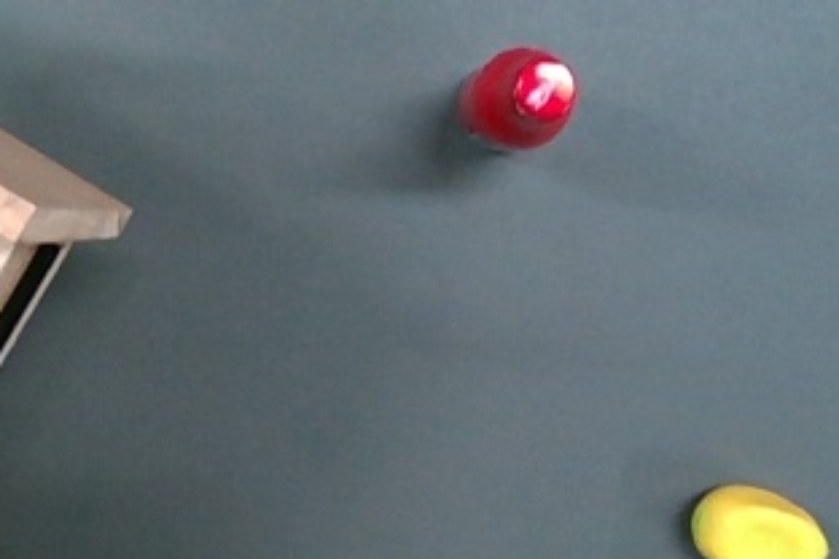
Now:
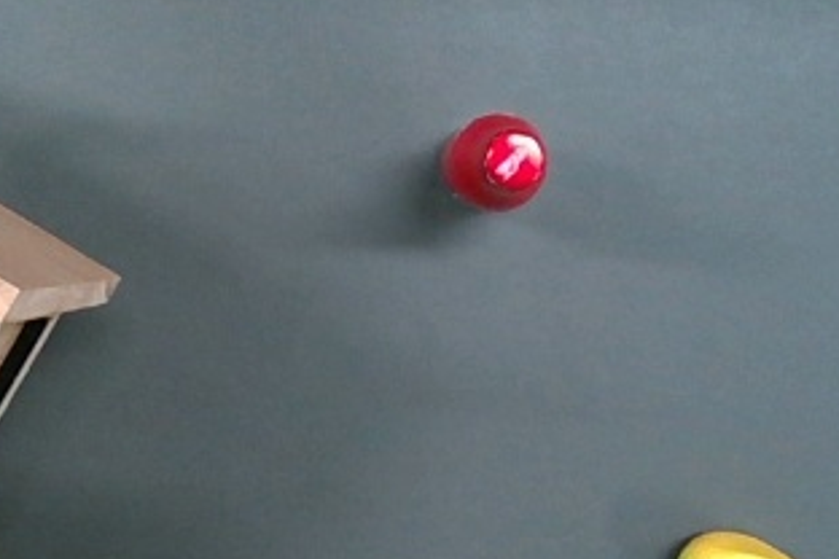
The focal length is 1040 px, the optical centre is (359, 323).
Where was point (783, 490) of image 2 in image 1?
[801, 444]
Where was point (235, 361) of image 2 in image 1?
[244, 307]
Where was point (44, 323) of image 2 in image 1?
[56, 251]
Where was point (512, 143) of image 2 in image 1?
[541, 73]
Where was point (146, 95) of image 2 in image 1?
[154, 30]
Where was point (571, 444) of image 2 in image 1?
[587, 396]
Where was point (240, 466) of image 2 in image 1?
[248, 415]
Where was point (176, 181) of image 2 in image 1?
[184, 120]
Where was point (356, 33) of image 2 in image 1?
out of view
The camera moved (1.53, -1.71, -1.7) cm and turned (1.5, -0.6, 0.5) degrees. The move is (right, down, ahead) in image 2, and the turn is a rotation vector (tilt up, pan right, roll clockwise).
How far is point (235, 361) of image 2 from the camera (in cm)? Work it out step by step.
Match in image 1: (244, 307)
Lens distortion: small
With the camera's turn undone = (244, 307) rotated by (-1.5, 0.6, -0.5) degrees = (255, 335)
Disparity in y = 335 - 361 = -26 px
Pixels from centre = 335 - 323 = 12 px
Depth = (focal length · move down - pixels from centre · move ahead) / disparity = (1040 · (-1.71) - 12 · (-1.7)) / (-26) = (-1778.4 - (-20.4)) / (-26) = -1758 / (-26) = 67.6 cm
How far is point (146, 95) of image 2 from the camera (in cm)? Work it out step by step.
Match in image 1: (154, 30)
Lens distortion: small
With the camera's turn undone = (154, 30) rotated by (-1.5, 0.6, -0.5) degrees = (164, 61)
Disparity in y = 61 - 95 = -34 px
Pixels from centre = 61 - 323 = -262 px
Depth = (focal length · move down - pixels from centre · move ahead) / disparity = (1040 · (-1.71) - (-262) · (-1.7)) / (-34) = (-1778.4 - 445.4) / (-34) = -2223.8 / (-34) = 65.4 cm
